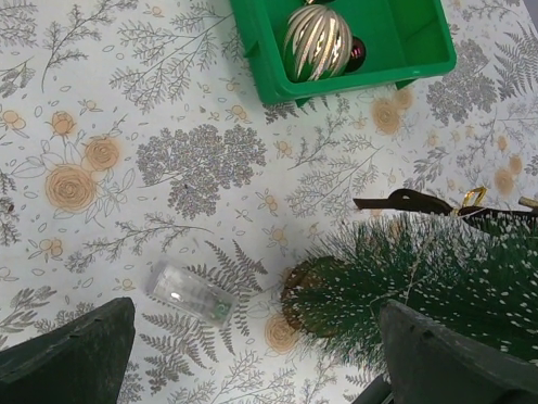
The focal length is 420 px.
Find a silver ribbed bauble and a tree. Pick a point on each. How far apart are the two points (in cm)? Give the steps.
Silver ribbed bauble: pixel (319, 41), depth ≈ 38.9 cm
Tree: pixel (475, 282), depth ≈ 19.8 cm
Difference in the image plane ≈ 21.5 cm
Depth difference = 38.9 − 19.8 = 19.1 cm
Total distance = √(difference in the image plane² + depth difference²) = √(21.5² + 19.1²) = 28.8 cm
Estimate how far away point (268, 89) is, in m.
0.417
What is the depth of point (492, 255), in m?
0.197
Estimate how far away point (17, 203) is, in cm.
33.7
